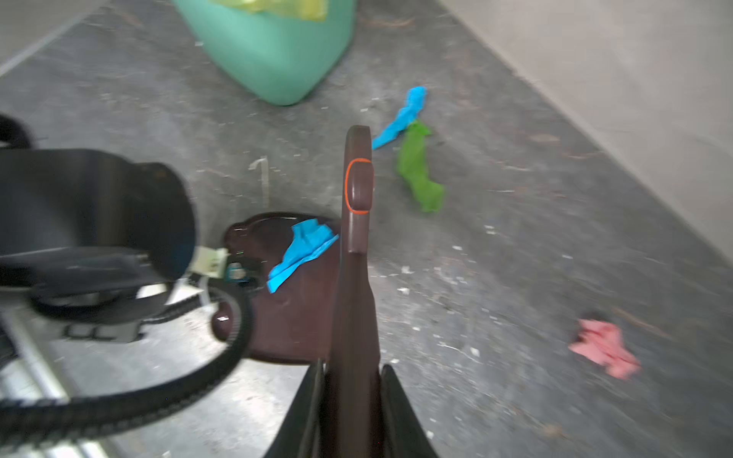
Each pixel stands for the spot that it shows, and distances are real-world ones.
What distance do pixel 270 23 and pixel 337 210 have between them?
198 mm

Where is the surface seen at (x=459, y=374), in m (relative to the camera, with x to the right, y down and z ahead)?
(0.134, 0.167, 0.315)

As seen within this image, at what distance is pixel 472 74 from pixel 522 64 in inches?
3.14

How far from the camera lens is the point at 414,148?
361 millimetres

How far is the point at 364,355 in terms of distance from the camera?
0.083m

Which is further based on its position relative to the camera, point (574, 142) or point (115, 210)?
point (574, 142)

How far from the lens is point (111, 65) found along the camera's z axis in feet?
1.239

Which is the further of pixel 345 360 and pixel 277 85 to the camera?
pixel 277 85

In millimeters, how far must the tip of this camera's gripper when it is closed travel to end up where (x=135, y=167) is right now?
119

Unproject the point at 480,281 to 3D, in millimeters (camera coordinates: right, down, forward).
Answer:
(171, 64, 337)

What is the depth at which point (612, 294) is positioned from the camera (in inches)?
13.40

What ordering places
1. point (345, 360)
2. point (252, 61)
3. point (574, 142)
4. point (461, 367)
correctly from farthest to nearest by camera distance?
point (574, 142)
point (461, 367)
point (252, 61)
point (345, 360)

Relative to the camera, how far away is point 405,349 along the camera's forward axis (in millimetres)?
318

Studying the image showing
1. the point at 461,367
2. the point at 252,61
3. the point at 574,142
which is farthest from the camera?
the point at 574,142

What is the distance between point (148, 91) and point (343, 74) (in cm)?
28.4

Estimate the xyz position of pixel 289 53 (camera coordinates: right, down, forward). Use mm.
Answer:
(-67, -183, 283)

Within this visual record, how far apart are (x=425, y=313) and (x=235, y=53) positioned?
369mm

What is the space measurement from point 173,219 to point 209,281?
6.1 cm

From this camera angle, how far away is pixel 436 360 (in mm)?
317

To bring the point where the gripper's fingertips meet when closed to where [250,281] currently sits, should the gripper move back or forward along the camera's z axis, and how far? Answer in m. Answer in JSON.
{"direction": "forward", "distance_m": 0.123}

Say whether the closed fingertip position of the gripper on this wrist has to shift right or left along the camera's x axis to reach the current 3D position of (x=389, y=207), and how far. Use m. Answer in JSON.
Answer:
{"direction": "right", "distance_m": 0.055}

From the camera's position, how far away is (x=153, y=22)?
1.290ft

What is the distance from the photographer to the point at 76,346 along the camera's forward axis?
0.306 meters

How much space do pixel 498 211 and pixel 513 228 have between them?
30 millimetres

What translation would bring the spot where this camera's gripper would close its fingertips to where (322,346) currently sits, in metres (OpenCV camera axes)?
(-0.032, 0.082, 0.218)

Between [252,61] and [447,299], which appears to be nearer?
[252,61]

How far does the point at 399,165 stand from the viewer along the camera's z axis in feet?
1.173
